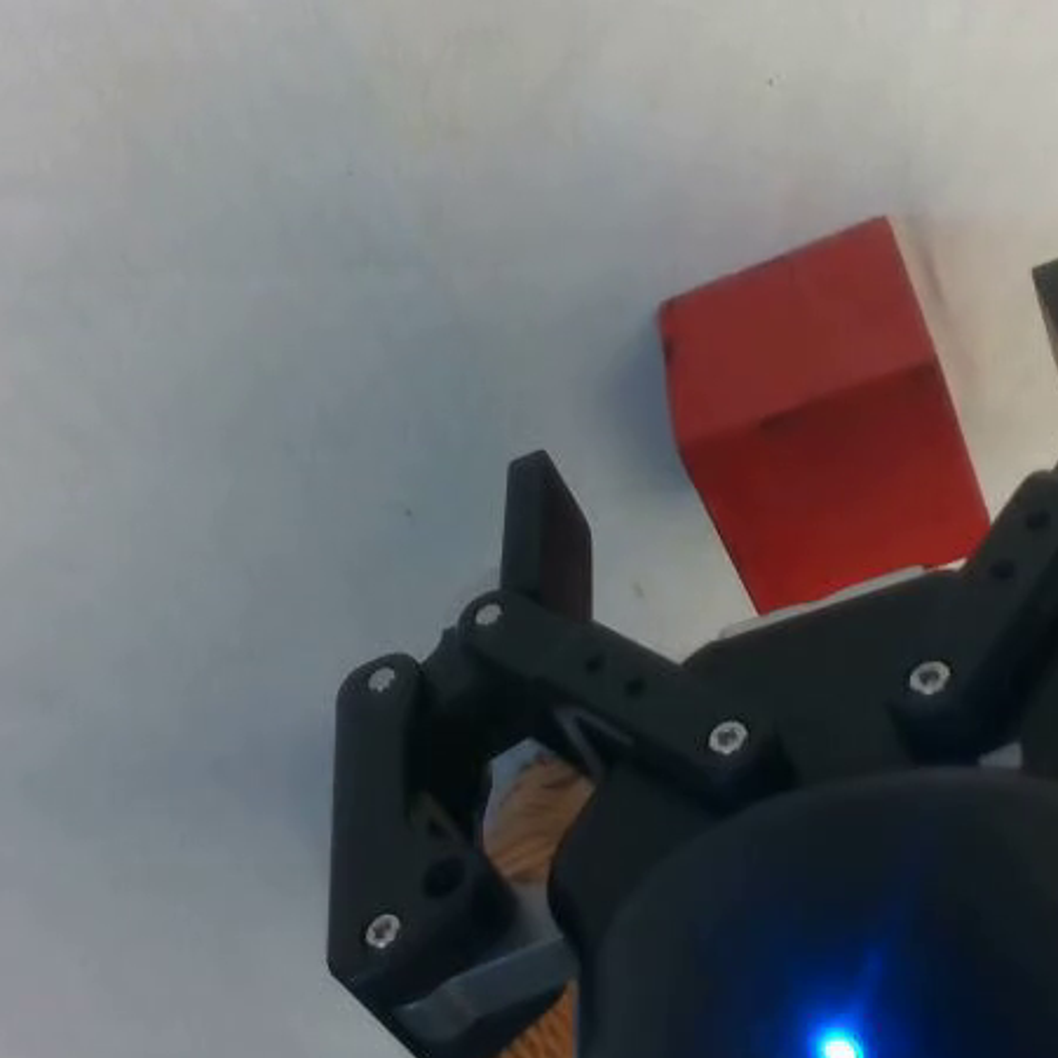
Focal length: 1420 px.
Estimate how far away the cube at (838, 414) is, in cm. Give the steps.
Actual size ≈ 4.7 cm
Edges: (683, 466), (943, 379)
Size in the image = √((943 − 683)² + (466 − 379)²) = 274 px
Depth = focal length × actual size / size in the image = 1420 × 4.7 / 274 = 24.4 cm
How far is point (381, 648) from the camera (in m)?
0.353
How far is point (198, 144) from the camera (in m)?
0.264
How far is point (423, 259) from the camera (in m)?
0.281
